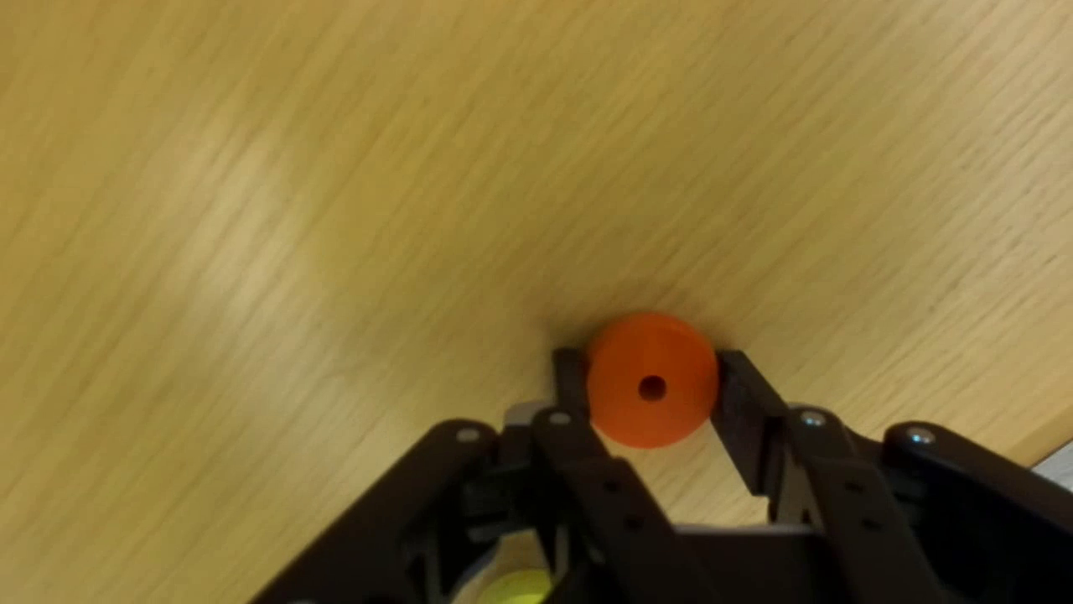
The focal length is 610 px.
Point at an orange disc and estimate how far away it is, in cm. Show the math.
Position in the image: (654, 367)
Opposite edges: (653, 313), (653, 447)
Span in the image = 447 − 313 = 134 px
Real span ≈ 3.6 cm
Distance = focal length × real span / span in the image = 610 × 3.6 / 134 = 16.4 cm
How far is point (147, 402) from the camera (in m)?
0.172
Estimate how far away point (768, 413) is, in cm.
13.2
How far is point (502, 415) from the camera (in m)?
0.176
